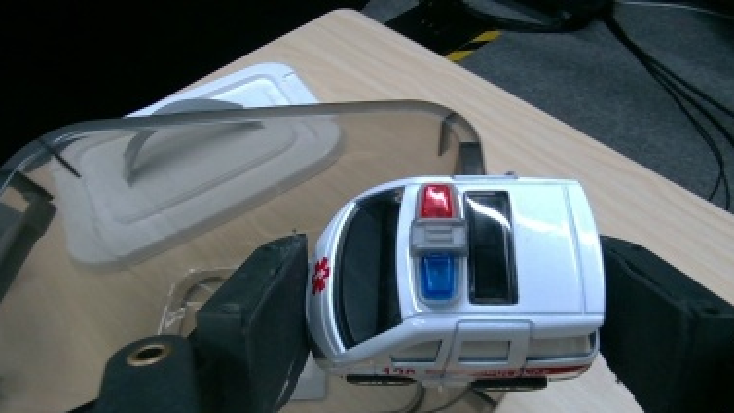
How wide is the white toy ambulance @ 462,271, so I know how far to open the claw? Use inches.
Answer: 2.3 inches
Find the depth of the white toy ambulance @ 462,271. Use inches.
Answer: 3.0 inches
